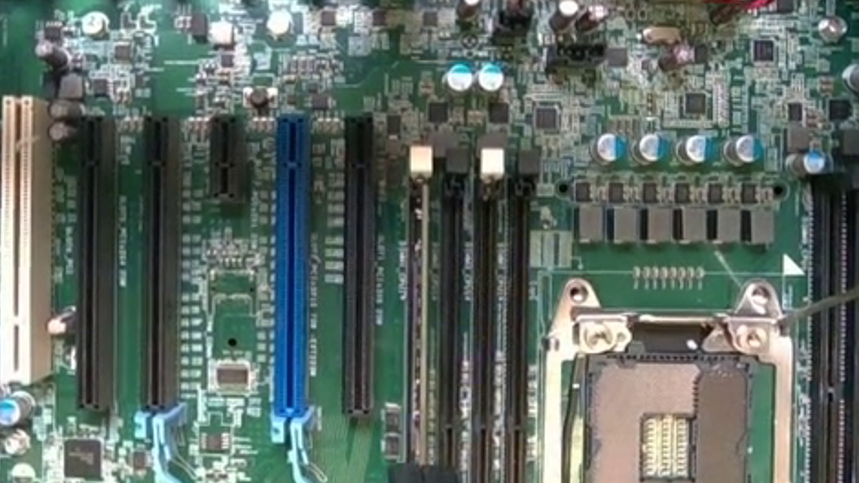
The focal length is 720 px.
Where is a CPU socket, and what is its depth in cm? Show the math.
Position in the image: (673, 445)
Opposite edges: (543, 422), (791, 425)
Apparent size = sqrt((791 - 543)^2 + (425 - 422)^2) = 248 px
Physical size ≈ 7.7 cm
Distance from the camera = focal length * physical size / apparent size = 720 * 7.7 / 248 = 22.4 cm
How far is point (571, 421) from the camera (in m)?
0.222
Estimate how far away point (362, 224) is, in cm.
21.8
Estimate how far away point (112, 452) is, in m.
0.227
